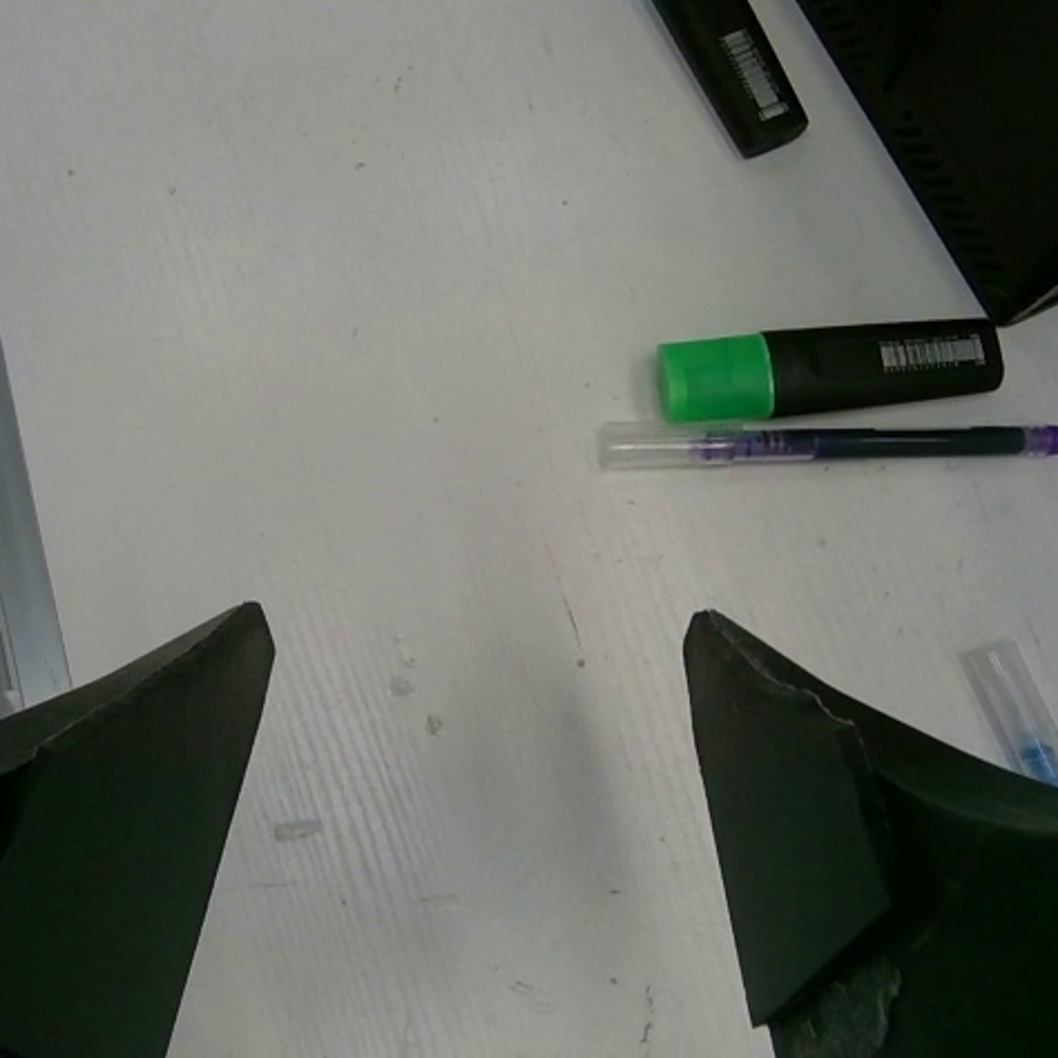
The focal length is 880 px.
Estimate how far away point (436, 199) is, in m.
0.297
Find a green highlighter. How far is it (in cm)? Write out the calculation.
Pixel: (786, 371)
Edge pixels: (662, 386), (999, 349)
Size in the image = √((999 - 662)² + (386 - 349)²) = 339 px
Real size ≈ 10.6 cm
Distance from the camera = focal length · real size / size in the image = 880 · 10.6 / 339 = 27.5 cm
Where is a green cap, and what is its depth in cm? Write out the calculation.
Pixel: (713, 378)
Edge pixels: (659, 381), (771, 376)
Size in the image = √((771 - 659)² + (381 - 376)²) = 112 px
Real size ≈ 3.4 cm
Distance from the camera = focal length · real size / size in the image = 880 · 3.4 / 112 = 26.7 cm
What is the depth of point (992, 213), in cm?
26.0
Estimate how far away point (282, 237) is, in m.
0.296
